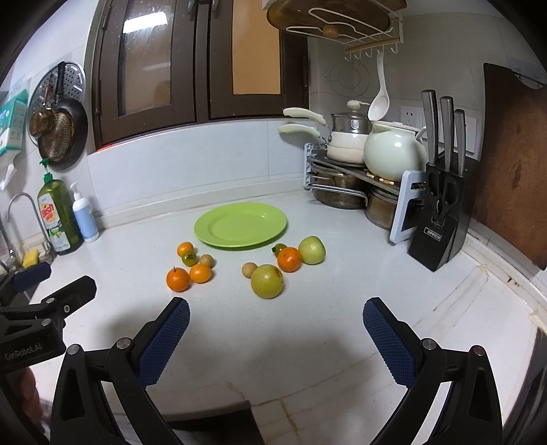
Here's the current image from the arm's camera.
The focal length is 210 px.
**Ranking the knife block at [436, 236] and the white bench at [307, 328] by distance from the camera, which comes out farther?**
the knife block

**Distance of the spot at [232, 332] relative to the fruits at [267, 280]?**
~8.8cm

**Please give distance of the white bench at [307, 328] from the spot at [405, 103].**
~64.2cm

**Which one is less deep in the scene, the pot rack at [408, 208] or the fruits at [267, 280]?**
the fruits

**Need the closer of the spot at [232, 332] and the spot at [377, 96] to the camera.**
the spot at [232, 332]

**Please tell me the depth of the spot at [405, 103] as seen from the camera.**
~44.6cm

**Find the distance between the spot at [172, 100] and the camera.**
~49.8cm

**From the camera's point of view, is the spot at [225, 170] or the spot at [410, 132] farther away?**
the spot at [225, 170]

